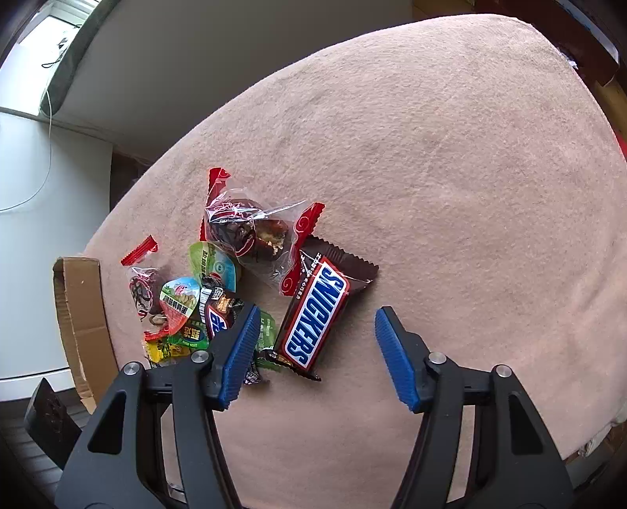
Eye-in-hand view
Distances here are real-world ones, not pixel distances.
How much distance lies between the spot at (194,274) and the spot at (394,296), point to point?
13.4 centimeters.
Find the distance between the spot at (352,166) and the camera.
13.1 centimeters.
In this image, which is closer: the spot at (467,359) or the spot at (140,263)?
The spot at (467,359).
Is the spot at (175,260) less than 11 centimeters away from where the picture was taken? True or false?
False.
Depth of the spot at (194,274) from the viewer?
16.1 centimeters.
